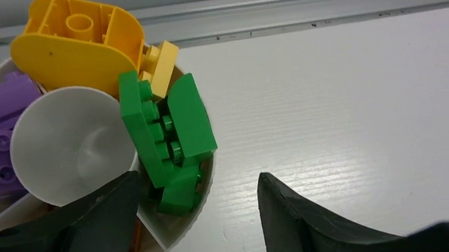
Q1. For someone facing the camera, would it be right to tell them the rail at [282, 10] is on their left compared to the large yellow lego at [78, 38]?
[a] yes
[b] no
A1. a

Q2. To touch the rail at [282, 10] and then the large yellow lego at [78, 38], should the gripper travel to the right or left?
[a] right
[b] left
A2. b

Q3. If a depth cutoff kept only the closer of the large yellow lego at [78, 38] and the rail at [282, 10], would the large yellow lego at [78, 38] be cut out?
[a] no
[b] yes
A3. a

